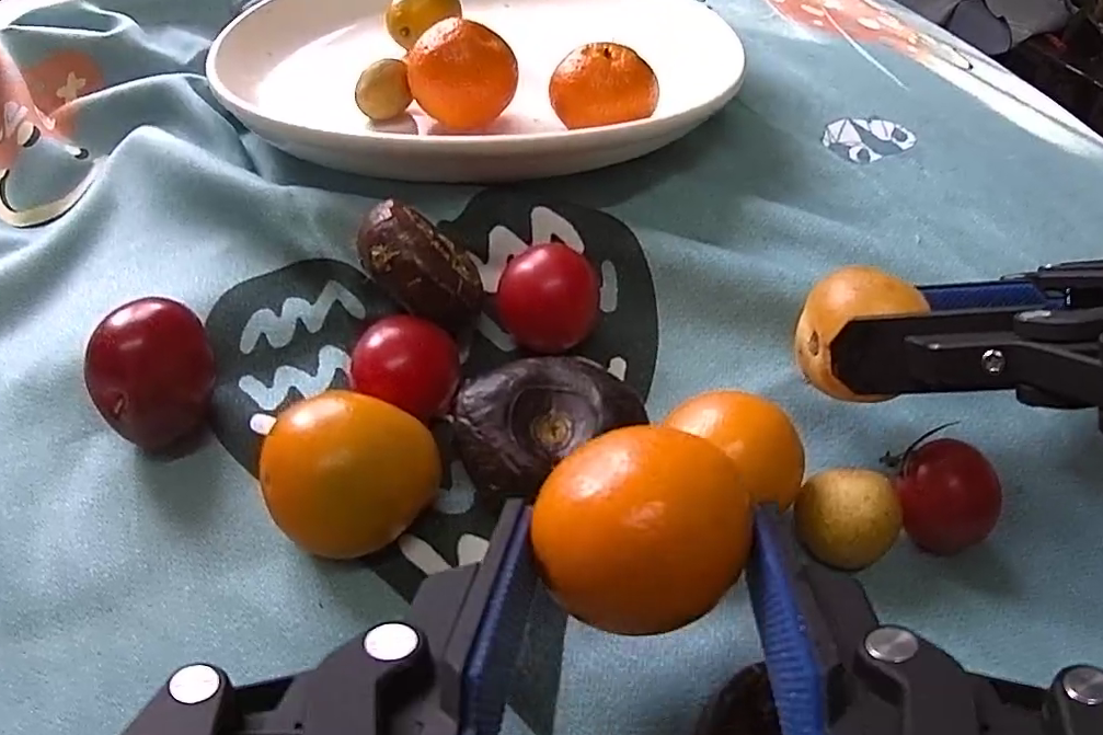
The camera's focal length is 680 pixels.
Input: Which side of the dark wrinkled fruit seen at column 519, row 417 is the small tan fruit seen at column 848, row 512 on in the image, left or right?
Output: Right.
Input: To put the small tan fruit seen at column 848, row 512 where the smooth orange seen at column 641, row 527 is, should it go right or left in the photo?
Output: Left.
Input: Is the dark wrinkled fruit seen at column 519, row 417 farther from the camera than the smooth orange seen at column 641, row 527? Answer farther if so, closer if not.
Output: Farther.
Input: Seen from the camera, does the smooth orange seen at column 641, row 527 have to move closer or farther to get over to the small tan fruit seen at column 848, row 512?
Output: Farther.
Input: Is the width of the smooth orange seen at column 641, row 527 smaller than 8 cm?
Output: Yes.
